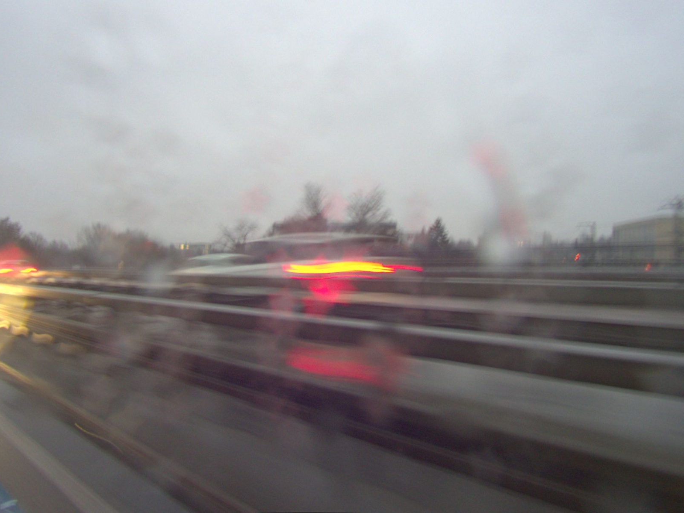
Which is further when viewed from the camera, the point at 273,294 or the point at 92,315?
the point at 92,315

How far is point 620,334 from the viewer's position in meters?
3.43

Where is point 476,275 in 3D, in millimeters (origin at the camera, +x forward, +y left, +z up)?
(3690, -1126, -151)

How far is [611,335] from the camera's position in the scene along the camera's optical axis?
3471 mm

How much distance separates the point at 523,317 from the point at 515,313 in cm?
7

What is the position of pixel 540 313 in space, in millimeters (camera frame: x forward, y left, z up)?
(3788, -1689, -473)

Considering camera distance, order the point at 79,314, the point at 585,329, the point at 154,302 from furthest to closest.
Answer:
the point at 79,314 → the point at 154,302 → the point at 585,329

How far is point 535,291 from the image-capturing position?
344 centimetres

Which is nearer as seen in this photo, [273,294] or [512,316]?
[512,316]

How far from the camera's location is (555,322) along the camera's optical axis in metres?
3.49

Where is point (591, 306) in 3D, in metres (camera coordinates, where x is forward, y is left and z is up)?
(3.34, -1.86, -0.36)

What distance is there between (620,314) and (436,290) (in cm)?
136

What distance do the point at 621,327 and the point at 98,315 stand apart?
865 cm

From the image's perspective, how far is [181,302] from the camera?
6739mm

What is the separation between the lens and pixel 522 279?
11.4 ft

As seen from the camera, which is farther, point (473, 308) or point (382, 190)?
point (382, 190)

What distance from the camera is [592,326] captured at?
11.5 feet

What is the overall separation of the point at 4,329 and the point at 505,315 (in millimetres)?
9335

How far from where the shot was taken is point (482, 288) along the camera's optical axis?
3.65 meters

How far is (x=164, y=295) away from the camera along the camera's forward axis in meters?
7.61

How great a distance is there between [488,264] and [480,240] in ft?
0.94

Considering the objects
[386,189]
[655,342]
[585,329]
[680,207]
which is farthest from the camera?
[680,207]

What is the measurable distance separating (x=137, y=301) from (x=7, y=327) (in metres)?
3.32
